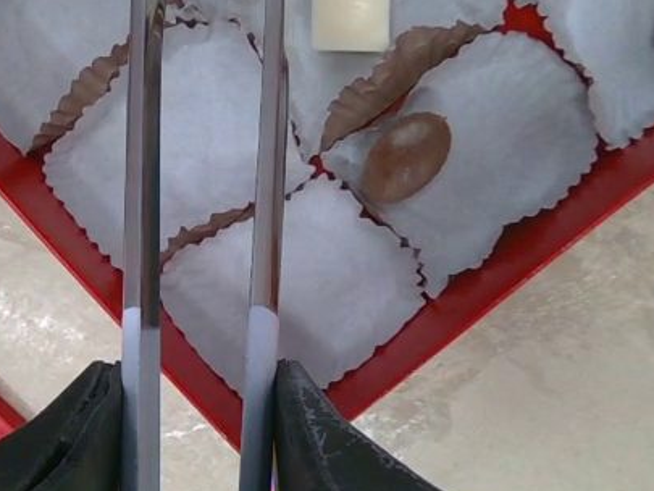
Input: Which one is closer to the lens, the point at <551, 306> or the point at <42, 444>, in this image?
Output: the point at <42, 444>
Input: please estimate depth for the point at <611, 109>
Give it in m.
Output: 0.252 m
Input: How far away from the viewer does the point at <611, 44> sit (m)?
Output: 0.247 m
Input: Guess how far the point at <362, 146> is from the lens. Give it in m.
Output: 0.258 m
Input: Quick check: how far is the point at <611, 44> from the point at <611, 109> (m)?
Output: 0.021 m
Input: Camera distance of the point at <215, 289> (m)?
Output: 0.270 m
